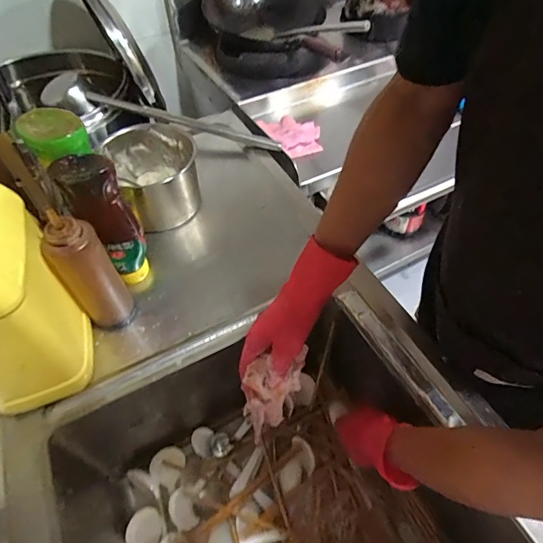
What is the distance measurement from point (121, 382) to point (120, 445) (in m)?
0.229

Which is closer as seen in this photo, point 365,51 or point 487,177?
point 487,177

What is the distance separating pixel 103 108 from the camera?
0.896 m

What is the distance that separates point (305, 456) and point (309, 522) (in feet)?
0.325

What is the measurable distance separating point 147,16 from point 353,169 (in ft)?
3.584

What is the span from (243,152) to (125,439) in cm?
62.9

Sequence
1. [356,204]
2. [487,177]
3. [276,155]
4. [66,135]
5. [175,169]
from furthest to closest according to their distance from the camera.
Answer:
[276,155] > [175,169] > [66,135] > [356,204] > [487,177]

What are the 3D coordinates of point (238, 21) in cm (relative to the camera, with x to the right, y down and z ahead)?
(-9.9, -75.8, 120.0)

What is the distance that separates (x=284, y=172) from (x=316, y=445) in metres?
0.568

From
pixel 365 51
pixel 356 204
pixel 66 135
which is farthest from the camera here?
pixel 365 51

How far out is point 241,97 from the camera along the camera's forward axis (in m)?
1.007

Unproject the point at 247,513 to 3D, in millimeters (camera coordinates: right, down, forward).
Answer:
(-40, 411, 677)

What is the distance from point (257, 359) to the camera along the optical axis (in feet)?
1.655

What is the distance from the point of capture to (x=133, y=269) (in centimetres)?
63.8

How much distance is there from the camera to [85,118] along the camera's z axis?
0.886 meters

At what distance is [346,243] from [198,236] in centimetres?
37.1

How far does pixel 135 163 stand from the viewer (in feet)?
2.537

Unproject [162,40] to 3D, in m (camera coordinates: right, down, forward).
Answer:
(-0.349, -0.738, 1.269)

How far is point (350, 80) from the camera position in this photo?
1115 mm

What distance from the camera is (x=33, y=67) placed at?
1115 mm

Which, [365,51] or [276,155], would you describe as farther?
[365,51]

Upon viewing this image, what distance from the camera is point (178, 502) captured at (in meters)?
0.691

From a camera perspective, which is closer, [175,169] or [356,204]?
[356,204]
